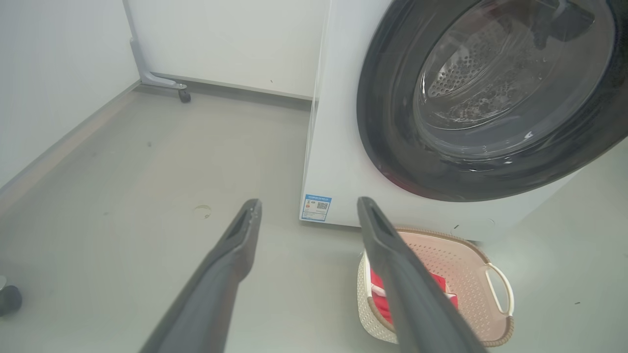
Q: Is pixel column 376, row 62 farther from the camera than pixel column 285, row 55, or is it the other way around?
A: Pixel column 285, row 55.
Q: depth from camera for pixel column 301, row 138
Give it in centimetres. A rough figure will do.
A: ~100 centimeters.
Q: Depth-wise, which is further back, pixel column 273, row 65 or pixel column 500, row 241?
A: Pixel column 273, row 65.
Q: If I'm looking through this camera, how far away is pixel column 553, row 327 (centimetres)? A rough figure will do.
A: ~59 centimeters.
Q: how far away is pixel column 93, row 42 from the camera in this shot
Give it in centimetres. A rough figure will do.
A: ~78 centimeters.
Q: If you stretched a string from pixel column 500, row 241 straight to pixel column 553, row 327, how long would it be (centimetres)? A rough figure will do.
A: ~26 centimeters.
